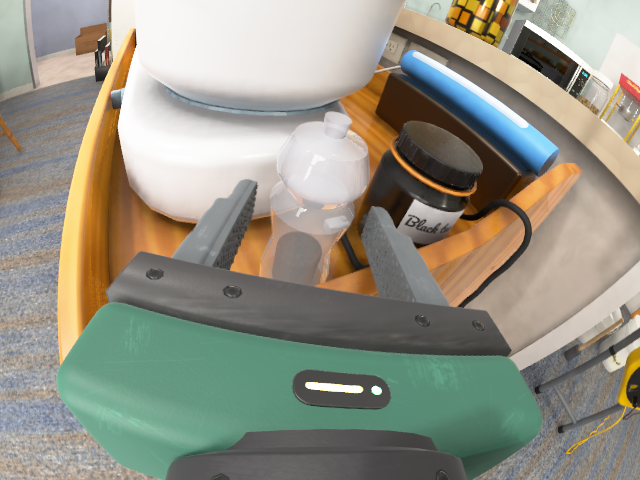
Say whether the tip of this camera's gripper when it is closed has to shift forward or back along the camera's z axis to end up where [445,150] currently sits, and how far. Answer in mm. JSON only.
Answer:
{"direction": "forward", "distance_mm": 26}

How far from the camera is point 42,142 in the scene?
1.219m

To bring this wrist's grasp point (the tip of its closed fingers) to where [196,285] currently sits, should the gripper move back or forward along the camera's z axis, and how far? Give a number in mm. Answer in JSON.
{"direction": "back", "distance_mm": 119}

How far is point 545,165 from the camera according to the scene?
0.983 ft

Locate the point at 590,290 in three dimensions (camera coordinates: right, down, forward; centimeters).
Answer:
(45.0, 8.4, 33.3)

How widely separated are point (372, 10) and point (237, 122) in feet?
0.451

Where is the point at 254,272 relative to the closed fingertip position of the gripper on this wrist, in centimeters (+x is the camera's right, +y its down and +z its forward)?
(-4.9, 4.6, 5.1)

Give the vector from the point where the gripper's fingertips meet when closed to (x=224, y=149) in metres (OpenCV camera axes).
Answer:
(-0.063, -0.046, 0.009)

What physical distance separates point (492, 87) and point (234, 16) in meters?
0.480

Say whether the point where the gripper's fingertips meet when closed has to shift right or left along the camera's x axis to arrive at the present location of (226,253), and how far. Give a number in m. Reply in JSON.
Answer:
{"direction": "left", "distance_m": 0.033}

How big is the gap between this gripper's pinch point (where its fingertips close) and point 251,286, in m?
0.118

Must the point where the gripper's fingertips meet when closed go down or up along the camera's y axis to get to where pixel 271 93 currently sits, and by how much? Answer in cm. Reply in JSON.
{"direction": "up", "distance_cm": 9.0}

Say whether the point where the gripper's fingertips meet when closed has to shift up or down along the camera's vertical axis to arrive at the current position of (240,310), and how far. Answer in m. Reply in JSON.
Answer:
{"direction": "down", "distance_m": 0.035}

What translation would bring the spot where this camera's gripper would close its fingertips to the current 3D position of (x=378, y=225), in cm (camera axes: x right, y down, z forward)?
(3.9, 1.1, -2.2)

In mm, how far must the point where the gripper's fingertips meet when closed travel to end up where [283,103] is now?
101

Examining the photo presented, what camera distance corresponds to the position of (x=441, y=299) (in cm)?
10.5

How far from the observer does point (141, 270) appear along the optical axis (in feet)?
0.210

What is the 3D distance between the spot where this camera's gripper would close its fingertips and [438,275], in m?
0.118

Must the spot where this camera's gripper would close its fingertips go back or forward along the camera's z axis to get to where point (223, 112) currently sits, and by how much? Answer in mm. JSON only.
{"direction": "forward", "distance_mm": 37}

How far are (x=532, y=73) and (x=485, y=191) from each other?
21.4 centimetres
